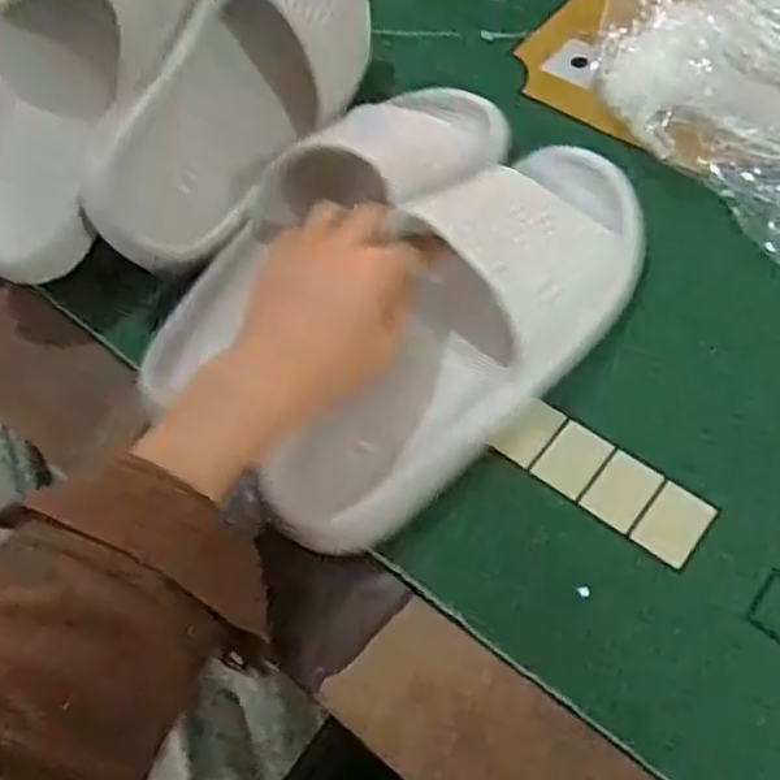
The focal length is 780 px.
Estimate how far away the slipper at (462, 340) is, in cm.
42.1
